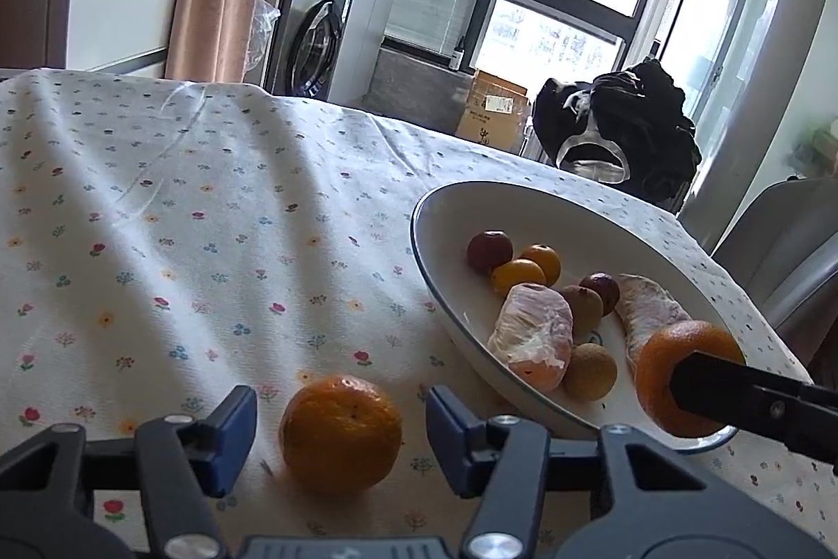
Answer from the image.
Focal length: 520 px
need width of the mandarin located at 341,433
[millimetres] The mandarin located at 341,433: about 40 mm.
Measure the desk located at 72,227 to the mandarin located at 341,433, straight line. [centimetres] Straight line: 16.6 cm.
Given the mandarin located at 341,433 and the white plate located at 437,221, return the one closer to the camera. The mandarin is closer to the camera.
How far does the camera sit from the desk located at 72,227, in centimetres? Approximately 22.7 cm.
